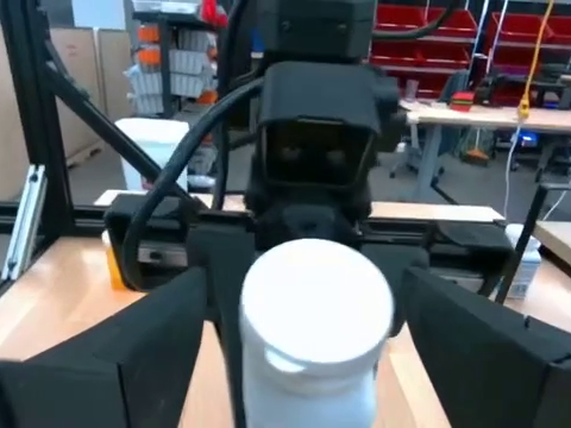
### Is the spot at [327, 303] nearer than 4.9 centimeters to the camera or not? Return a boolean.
false

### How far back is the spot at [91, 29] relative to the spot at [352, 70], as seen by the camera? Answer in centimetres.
294.6 centimeters

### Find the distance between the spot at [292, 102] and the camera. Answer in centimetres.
14.5 centimeters

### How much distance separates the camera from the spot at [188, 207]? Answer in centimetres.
18.2 centimeters

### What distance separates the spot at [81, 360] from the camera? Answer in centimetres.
5.6 centimeters

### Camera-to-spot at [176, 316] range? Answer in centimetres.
7.9 centimeters

